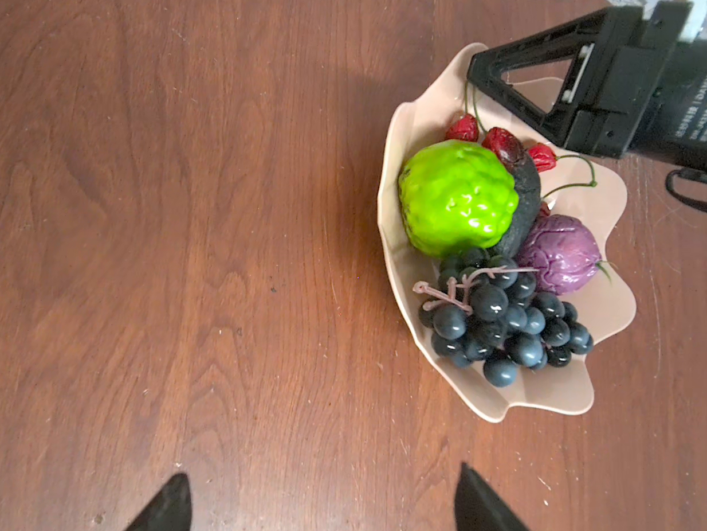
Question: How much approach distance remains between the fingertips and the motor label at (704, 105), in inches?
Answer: 6.3 in

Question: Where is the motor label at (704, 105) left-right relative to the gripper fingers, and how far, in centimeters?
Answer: Right: 20.8 cm

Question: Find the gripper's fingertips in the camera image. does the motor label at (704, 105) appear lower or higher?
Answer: Higher

